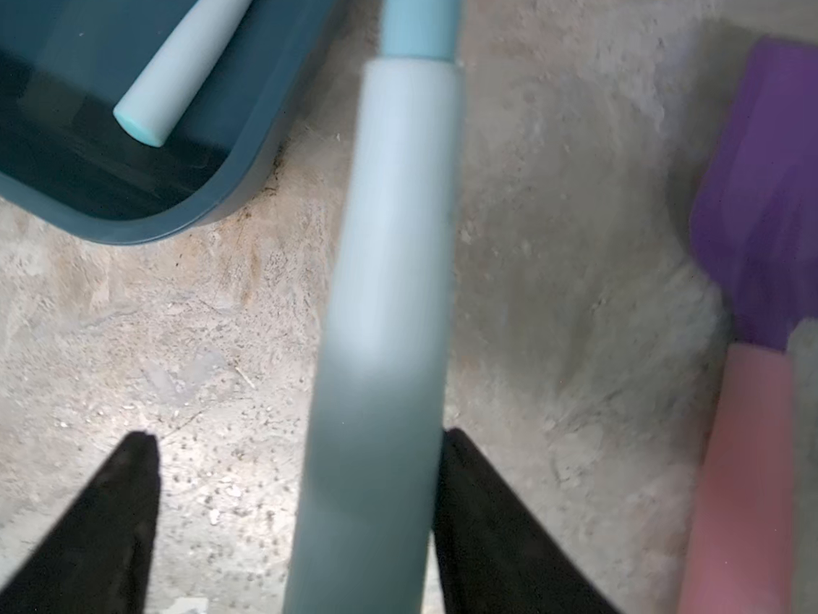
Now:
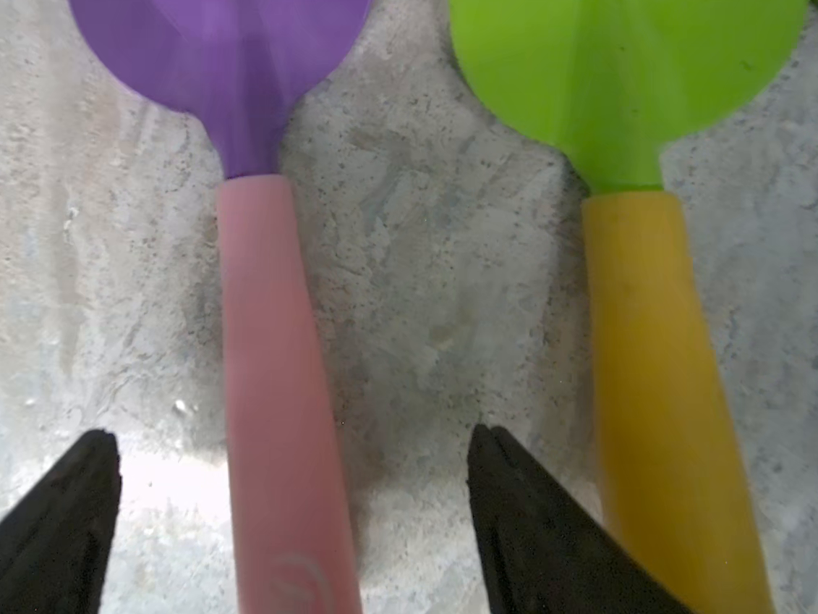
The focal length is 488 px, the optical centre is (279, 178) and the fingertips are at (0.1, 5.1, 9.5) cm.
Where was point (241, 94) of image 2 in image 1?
[771, 298]
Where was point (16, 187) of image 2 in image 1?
[569, 267]
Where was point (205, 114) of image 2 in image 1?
[733, 293]
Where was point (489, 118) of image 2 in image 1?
out of view
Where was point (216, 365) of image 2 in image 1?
[668, 449]
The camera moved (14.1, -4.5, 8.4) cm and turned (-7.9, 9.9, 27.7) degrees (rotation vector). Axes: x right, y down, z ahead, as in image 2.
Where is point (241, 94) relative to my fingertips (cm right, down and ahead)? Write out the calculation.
Same point in image 1: (771, 298)
Lens distortion: small
With the camera's turn undone = (771, 298) rotated by (7.9, -9.9, -27.7) degrees = (614, 29)
Shift in x = 614 - 241 = 373 px
Pixels from centre = 614 - 279 = 335 px
Depth = (focal length * move right - pixels from centre * move ahead) / shift = (488 * 14.1 - 335 * 8.4) / 373 = (6880.8 - 2814) / 373 = 4066.8 / 373 = 10.9 cm
Right of the camera ~ -0.8 cm
Down from the camera ~ -1.7 cm
Offset = (right, down, depth) - fingertips = (-0.8, -1.7, 10.9) - (0.1, 5.1, 9.5) = (-0.9, -6.8, 1.4) cm
Would the fingertips close on that exact spot? no
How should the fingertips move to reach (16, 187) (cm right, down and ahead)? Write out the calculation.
Same point in image 1: (569, 267)
Lens distortion: small
With the camera's turn undone = (569, 267) rotated by (7.9, -9.9, -27.7) degrees = (460, 83)
Shift in x = 460 - 16 = 444 px
Pixels from centre = 460 - 279 = 181 px
Depth = (focal length * move right - pixels from centre * move ahead) / shift = (488 * 14.1 - 181 * 8.4) / 444 = (6880.8 - 1520.4) / 444 = 5360.4 / 444 = 12.1 cm
Right of the camera = (x - centre x) * depth / focal length = (16 - 279) * 12.1 / 488 = -6.5 cm
Down from the camera = (y - centre y) * depth / focal length = (187 - 178) * 12.1 / 488 = 0.2 cm
Offset = (right, down, depth) - fingertips = (-6.5, 0.2, 12.1) - (0.1, 5.1, 9.5) = (-6.6, -4.9, 2.6) cm
Would the fingertips close on that exact spot? no
